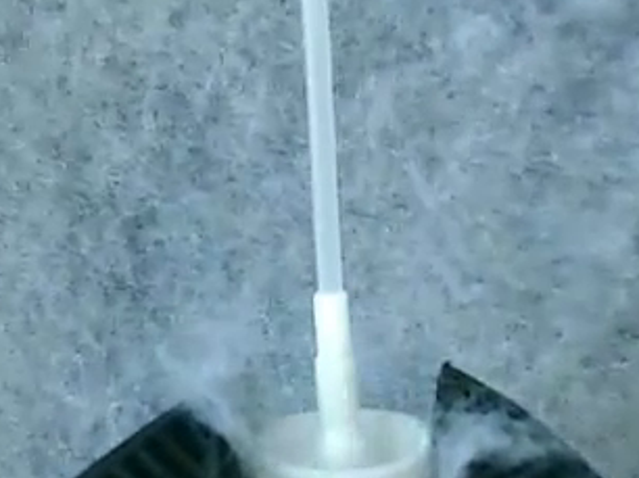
Between pixel (74, 449) and pixel (303, 251), the lens is nearest to pixel (303, 251).
From the lens, pixel (203, 24) is about 0.144 metres away.
The camera depth at pixel (1, 21) is 0.162 metres.
Pixel (579, 232) is at a depth of 0.128 metres.
Measured from the camera, pixel (424, 36) is 0.129 metres away.
The z-distance from the camera to pixel (21, 249) is 0.178 metres.
